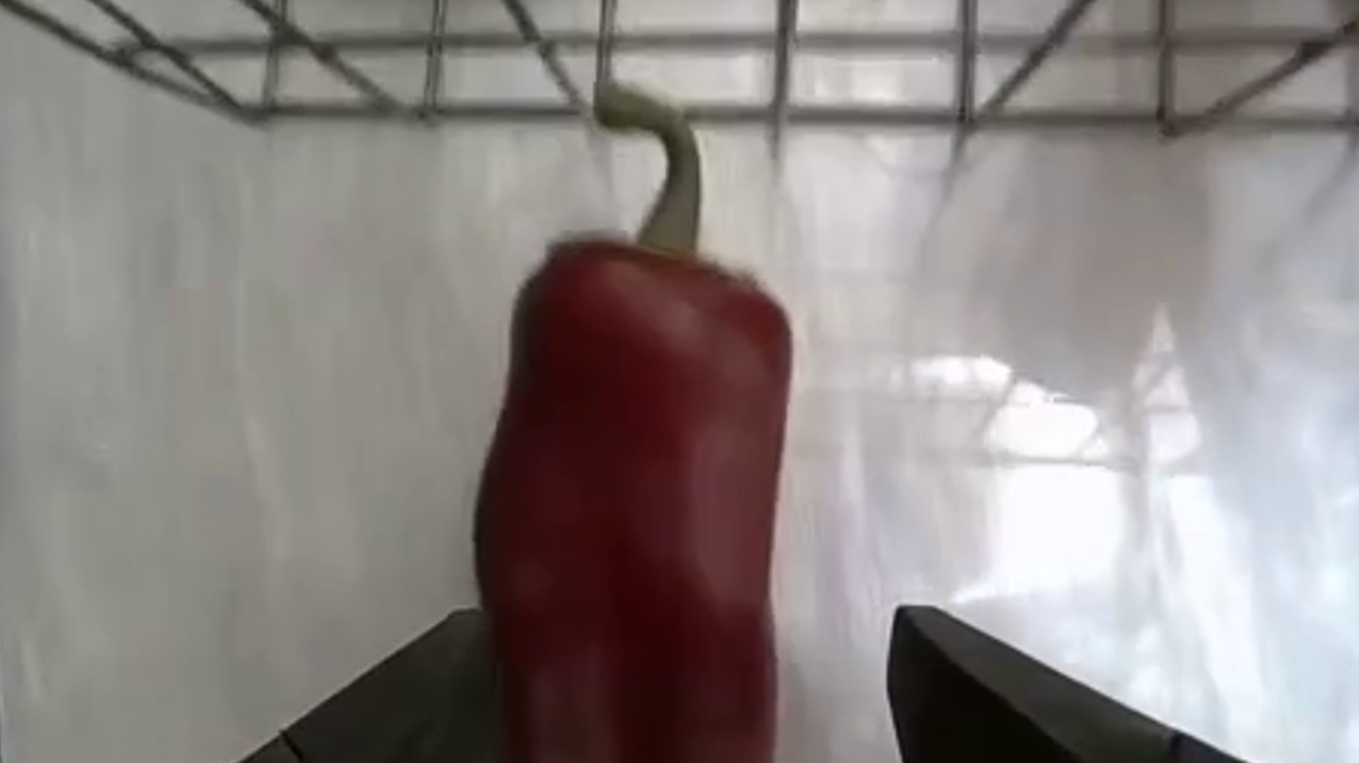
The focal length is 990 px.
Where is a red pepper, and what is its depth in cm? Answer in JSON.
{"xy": [631, 485], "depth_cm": 11.1}
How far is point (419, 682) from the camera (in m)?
0.085
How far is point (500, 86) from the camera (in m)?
0.166
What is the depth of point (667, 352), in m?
0.109
